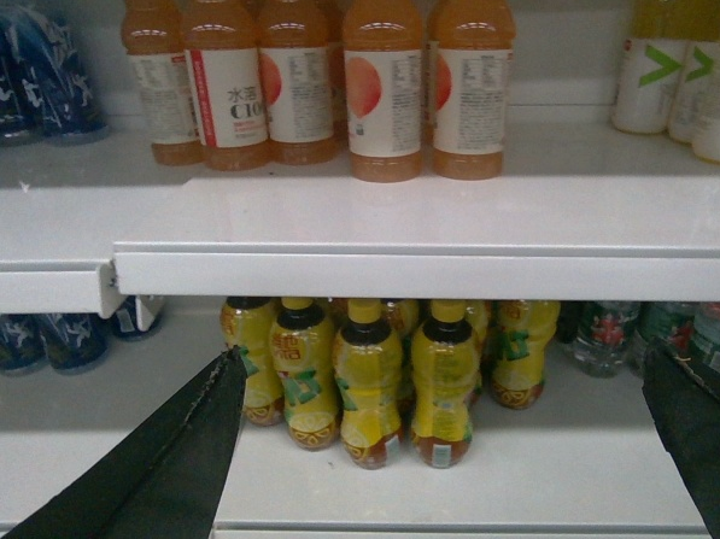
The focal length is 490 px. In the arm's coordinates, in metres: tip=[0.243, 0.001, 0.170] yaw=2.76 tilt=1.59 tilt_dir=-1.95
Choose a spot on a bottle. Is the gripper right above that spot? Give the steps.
Bottle: at (381, 23)
Spot straight below the gripper: below the picture
Gap right in the picture ≈ -0.016 m
Gap up in the picture ≈ 0.324 m
Picture right, in the arm's axes = (cos(yaw), sin(yaw)) = (cos(2.76), sin(2.76)) = (-0.928, 0.372)
Picture up, in the arm's axes = (-sin(yaw), cos(yaw)) = (-0.372, -0.928)
Move = gap right × picture right + gap up × picture up = -0.016 × (-0.928, 0.372) + 0.324 × (-0.372, -0.928) = (-0.106, -0.307) m
Target = tip + move = (0.243, 0.001) + (-0.106, -0.307) = (0.137, -0.306) m
Distance to move = √((-0.106)² + (-0.307)²) = 0.325 m
Lined up (within 0.02 m)? 0.325 ≥ 0.02, so no
